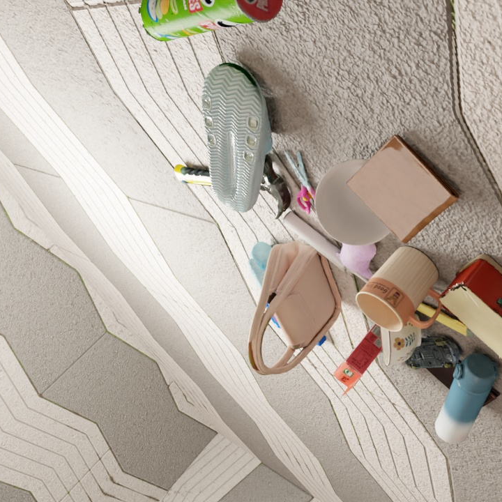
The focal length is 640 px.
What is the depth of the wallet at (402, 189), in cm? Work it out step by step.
Edges: (371, 157), (431, 221)
True size across the view ≈ 11.3 cm
Size in the image = √((431 - 371)² + (221 - 157)²) = 88 px
Depth = focal length × true size / size in the image = 640 × 11.3 / 88 = 82.2 cm
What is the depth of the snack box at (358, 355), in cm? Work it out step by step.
Edges: (380, 328), (336, 380)
True size across the view ≈ 13.1 cm
Size in the image = √((380 - 336)² + (380 - 328)²) = 68 px
Depth = focal length × true size / size in the image = 640 × 13.1 / 68 = 123.3 cm
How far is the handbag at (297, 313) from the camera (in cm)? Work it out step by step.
Edges: (302, 242), (269, 374)
True size across the view ≈ 24.8 cm
Size in the image = √((302 - 269)² + (374 - 242)²) = 136 px
Depth = focal length × true size / size in the image = 640 × 24.8 / 136 = 116.7 cm
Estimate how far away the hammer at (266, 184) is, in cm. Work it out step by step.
Edges: (174, 165), (289, 209)
True size across the view ≈ 22.4 cm
Size in the image = √((289 - 174)² + (209 - 165)²) = 123 px
Depth = focal length × true size / size in the image = 640 × 22.4 / 123 = 116.6 cm
